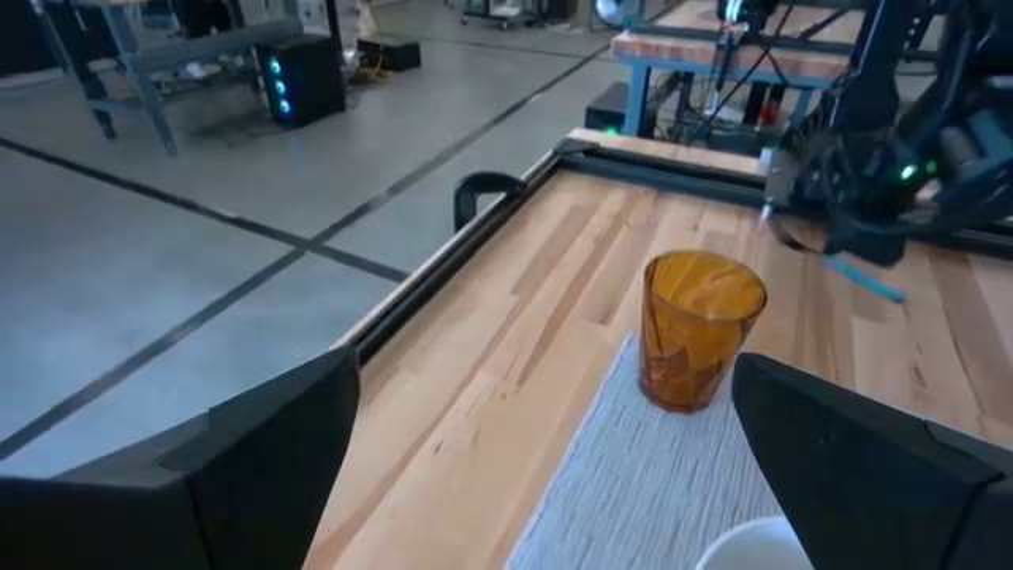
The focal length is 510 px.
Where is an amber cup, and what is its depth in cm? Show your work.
Position in the image: (705, 292)
Edge pixels: (699, 409), (707, 252)
Size in pixels = √((707 - 699)² + (409 - 252)²) = 157 px
Actual size ≈ 13.3 cm
Distance from the camera = focal length · actual size / size in pixels = 510 · 13.3 / 157 = 43.2 cm
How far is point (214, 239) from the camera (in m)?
2.341
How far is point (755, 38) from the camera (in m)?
1.626
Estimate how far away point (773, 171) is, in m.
0.775
